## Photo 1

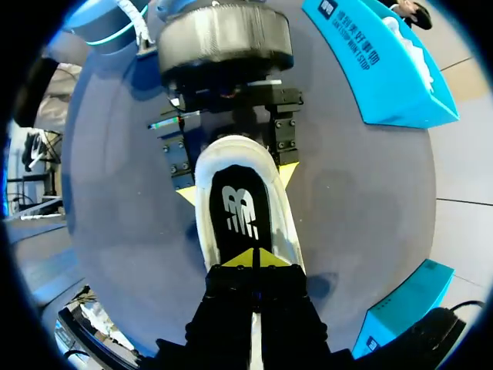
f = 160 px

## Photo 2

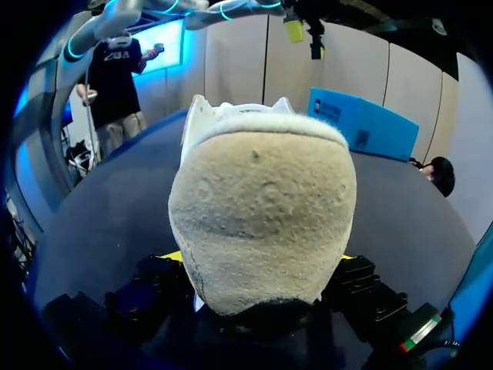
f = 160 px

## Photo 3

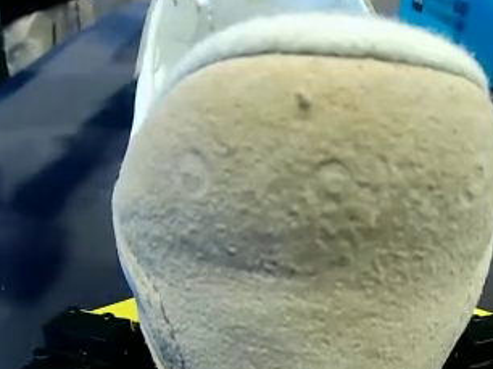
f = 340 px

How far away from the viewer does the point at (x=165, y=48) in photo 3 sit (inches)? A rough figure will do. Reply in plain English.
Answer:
Roughly 4 inches from the viewpoint.
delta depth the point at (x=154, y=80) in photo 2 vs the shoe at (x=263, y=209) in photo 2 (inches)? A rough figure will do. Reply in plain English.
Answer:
The point at (x=154, y=80) in photo 2 is 49 inches farther back.
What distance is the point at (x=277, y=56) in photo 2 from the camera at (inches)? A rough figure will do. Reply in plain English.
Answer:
Close to 46 inches.
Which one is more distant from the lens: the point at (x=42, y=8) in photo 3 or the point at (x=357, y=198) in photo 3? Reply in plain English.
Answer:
My answer is the point at (x=42, y=8) in photo 3.
